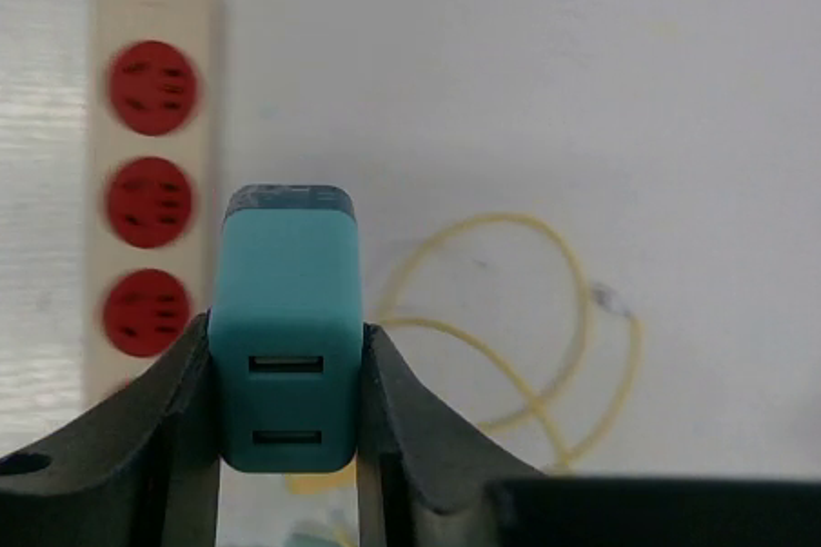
(1) For someone facing the lens head-on, which arm, left or right, would have to reach across their body to touch the beige power strip at (158, 102)?
Solution: left
(2) In a NumPy image array indexed as img[row, col] with row 0 at the top, is the row index of the teal plug at (286, 357) larger than that of the beige power strip at (158, 102)?
Solution: yes
(3) If a function returns true when its first argument is nearer the camera, does `check(the teal plug at (286, 357), the beige power strip at (158, 102))` return true?
Solution: yes
(4) Of the two ends of the x-interval covering the teal plug at (286, 357) and the beige power strip at (158, 102), which, right or left, is set by the teal plug at (286, 357)?
Solution: right
(5) For a loop over y counting up from 0 in top-left-origin pixel coordinates, which is reached first, the beige power strip at (158, 102) or the teal plug at (286, 357)?
Solution: the beige power strip
(6) Suppose the image is cut in two down the middle and only the right piece is saved. Is the teal plug at (286, 357) in the saved piece?
Solution: no
